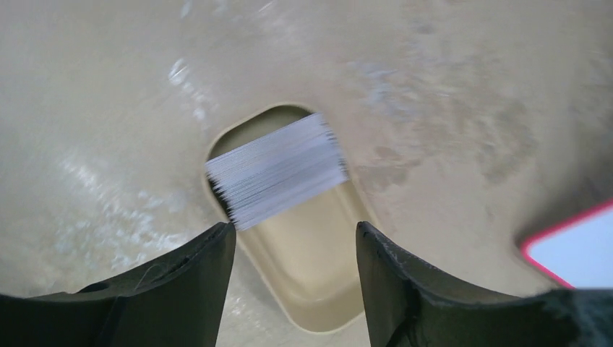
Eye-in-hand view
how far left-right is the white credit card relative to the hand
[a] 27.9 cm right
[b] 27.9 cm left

a

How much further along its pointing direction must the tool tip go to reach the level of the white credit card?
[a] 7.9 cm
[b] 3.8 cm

a

